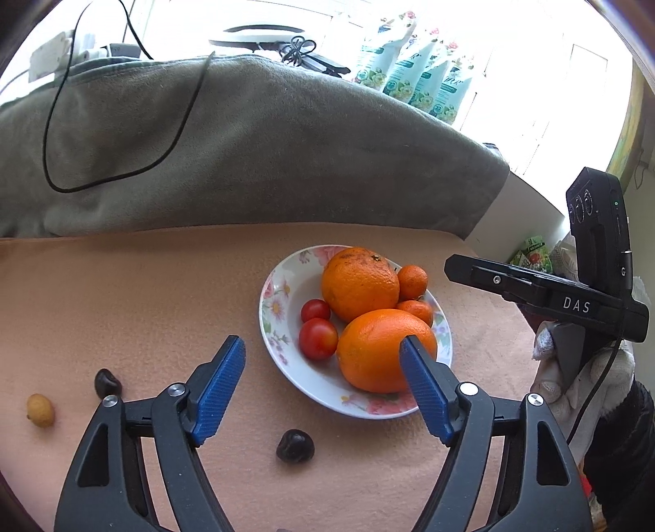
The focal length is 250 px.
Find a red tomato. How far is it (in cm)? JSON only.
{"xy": [319, 337], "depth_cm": 18.7}
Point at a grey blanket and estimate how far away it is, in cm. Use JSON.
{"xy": [276, 143], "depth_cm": 21.0}
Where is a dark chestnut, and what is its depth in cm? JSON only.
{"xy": [294, 447], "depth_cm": 13.1}
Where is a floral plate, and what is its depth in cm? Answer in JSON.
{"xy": [294, 281], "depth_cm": 23.0}
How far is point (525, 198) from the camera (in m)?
0.44
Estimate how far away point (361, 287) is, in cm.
20.2
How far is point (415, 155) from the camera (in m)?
0.28
